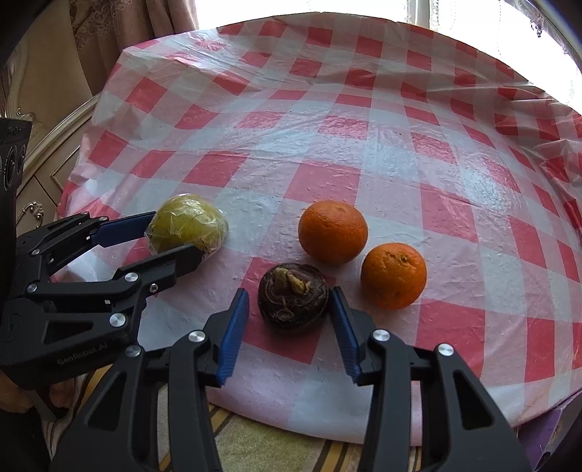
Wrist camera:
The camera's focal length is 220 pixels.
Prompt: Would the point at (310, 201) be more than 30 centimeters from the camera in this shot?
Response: No

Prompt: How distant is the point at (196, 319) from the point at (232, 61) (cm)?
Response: Approximately 46.8 centimeters

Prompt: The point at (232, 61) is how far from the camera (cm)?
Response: Approximately 33.9 centimeters

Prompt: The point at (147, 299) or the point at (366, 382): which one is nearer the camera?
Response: The point at (366, 382)

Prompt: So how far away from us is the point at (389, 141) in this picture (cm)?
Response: Approximately 22.1 centimeters

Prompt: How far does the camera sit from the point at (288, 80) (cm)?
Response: Approximately 35.7 centimeters

